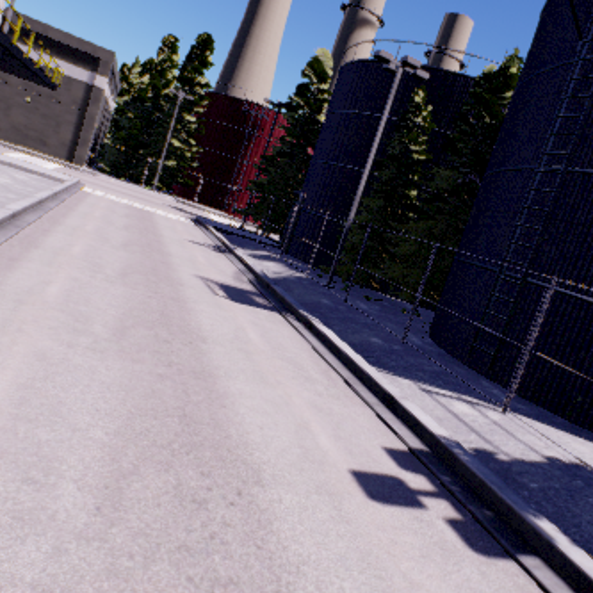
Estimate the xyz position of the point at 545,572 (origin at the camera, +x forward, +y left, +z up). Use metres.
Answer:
(5.52, -2.59, -2.86)

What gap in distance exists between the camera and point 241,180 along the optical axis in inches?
2497

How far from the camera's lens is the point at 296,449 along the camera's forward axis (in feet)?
23.1

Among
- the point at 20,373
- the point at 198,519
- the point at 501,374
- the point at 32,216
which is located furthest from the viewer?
the point at 32,216

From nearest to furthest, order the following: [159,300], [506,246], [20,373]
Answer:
[20,373]
[159,300]
[506,246]

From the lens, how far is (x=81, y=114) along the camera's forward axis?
5676 centimetres

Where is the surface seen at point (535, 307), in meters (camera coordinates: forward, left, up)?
(14.30, -6.35, -0.28)

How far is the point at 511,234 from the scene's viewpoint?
595 inches

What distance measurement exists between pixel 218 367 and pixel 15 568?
5526 millimetres

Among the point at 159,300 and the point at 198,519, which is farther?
the point at 159,300

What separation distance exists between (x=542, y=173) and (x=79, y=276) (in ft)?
39.4

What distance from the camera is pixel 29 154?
174 ft

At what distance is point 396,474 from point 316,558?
2525mm

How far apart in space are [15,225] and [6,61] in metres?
18.9

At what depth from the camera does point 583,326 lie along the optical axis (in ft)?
42.9

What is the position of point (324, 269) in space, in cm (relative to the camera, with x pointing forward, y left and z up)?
(2926, -162, 134)

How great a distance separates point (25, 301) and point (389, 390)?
613 centimetres

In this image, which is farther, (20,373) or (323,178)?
(323,178)

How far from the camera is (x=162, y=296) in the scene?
13415 millimetres

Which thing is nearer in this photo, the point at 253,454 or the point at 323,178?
the point at 253,454

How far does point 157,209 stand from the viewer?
39.6 metres

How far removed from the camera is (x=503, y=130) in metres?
19.0

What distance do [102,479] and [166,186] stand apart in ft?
196
